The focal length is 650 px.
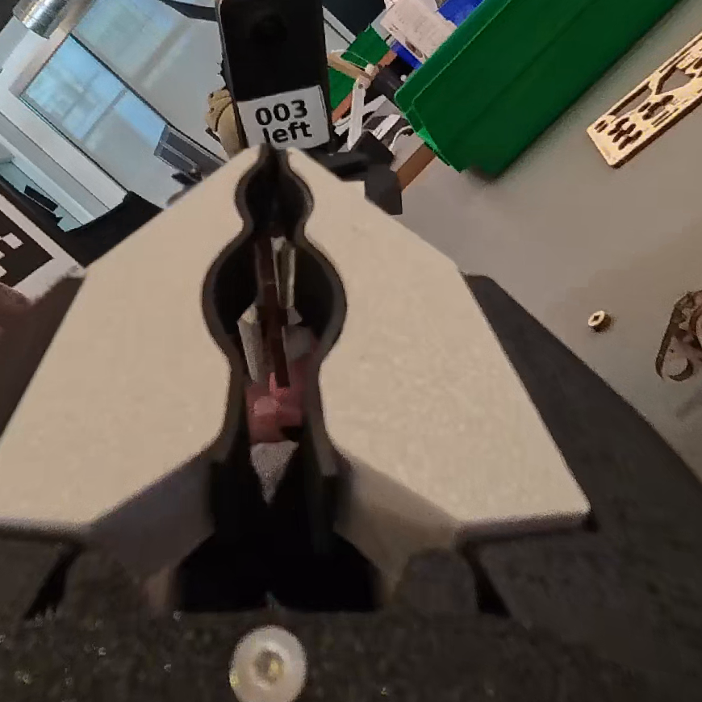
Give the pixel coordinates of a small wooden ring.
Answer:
(599,320)

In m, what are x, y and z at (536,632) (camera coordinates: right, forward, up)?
(0.014, 0.059, -0.021)

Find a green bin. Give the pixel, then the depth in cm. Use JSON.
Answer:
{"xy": [572, 25], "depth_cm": 51.0}

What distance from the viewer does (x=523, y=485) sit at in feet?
0.242

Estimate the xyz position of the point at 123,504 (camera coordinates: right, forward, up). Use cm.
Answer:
(-2.3, 6.7, -1.4)

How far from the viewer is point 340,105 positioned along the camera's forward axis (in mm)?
2057

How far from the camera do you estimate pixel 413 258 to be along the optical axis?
0.100m

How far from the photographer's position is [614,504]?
0.240ft

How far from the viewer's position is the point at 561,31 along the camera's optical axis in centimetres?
51.2

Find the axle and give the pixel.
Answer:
(272, 285)

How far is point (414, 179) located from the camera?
86.7 cm

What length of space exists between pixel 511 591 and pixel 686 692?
0.046 feet

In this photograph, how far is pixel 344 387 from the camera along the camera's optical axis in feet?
0.265

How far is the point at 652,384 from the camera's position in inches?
10.23
